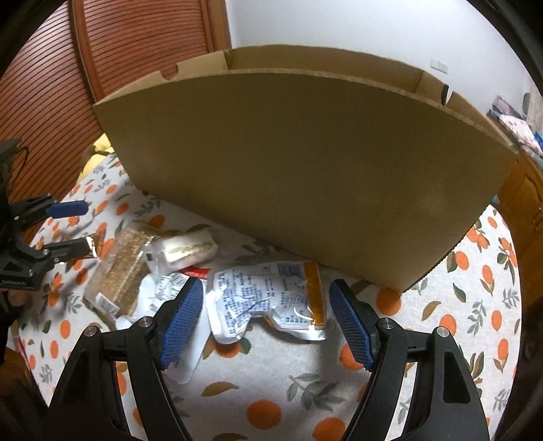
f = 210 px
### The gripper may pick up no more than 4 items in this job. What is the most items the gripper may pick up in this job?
The gripper may pick up at most 4 items.

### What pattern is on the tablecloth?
Orange spots and leafy sprigs

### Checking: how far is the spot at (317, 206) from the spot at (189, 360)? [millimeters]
roughly 121 millimeters

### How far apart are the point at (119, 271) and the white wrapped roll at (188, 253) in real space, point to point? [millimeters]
roughly 60 millimeters

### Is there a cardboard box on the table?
Yes, there is.

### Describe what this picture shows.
A large brown cardboard box and several wrapped items sit on a patterned tablecloth, with black gripper fingers in the foreground and another black robot gripper at the left.

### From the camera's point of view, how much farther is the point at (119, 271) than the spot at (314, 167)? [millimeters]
roughly 46 millimeters

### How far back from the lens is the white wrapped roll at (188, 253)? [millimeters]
roughly 140 millimeters

